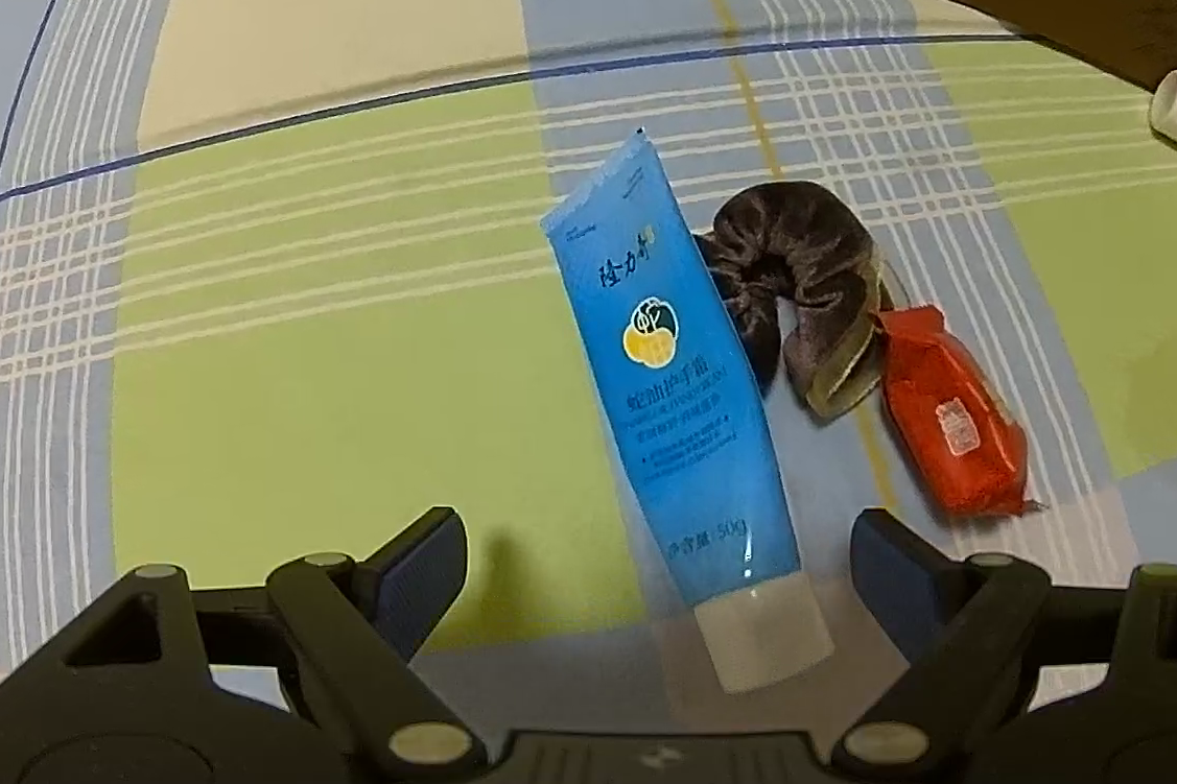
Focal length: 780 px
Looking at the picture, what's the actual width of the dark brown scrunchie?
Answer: 3.9 cm
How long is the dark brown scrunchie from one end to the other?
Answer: 6.4 cm
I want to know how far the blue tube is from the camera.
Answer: 19.4 cm
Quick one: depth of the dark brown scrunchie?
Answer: 19.5 cm
